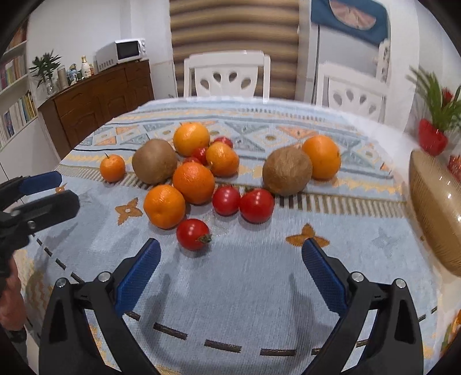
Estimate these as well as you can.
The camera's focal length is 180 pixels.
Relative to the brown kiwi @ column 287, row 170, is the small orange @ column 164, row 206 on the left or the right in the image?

Left

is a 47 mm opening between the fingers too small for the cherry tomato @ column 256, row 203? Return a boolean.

False

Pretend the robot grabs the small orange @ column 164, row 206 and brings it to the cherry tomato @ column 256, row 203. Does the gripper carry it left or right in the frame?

Right

